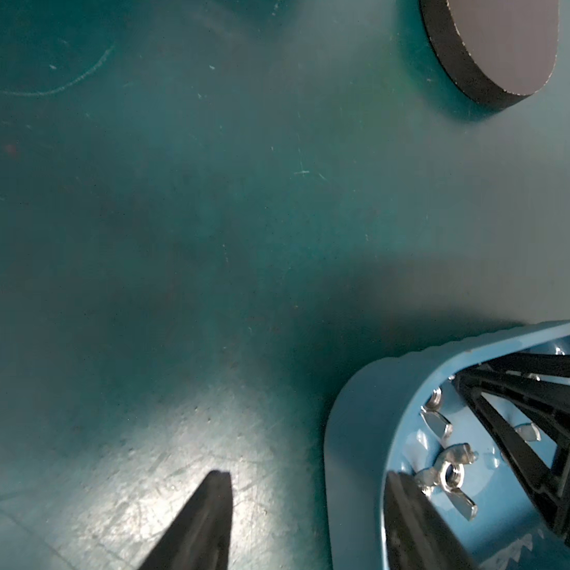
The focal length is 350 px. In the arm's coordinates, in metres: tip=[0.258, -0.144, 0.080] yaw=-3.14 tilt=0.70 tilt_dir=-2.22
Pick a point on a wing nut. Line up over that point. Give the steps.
Wing nut: at (450, 472)
Going straight down, the gripper lands at: (241, 427)
Gap right in the image ≈ 0.124 m
Gap up in the image ≈ -0.038 m
Image right, in the arm's axes = (cos(yaw), sin(yaw)) = (cos(-3.14), sin(-3.14)) = (-1.000, -0.002)
Image up, in the arm's axes = (-sin(yaw), cos(yaw)) = (0.002, -1.000)
Move = gap right × image right + gap up × image up = 0.124 × (-1.000, -0.002) + (-0.038) × (0.002, -1.000) = (-0.124, 0.038) m
Target = tip + move = (0.258, -0.144) + (-0.124, 0.038) = (0.134, -0.106) m
Distance to move = √((-0.124)² + 0.038²) = 0.130 m
Lined up before moving (within 0.02 m)? 0.130 ≥ 0.02, so no
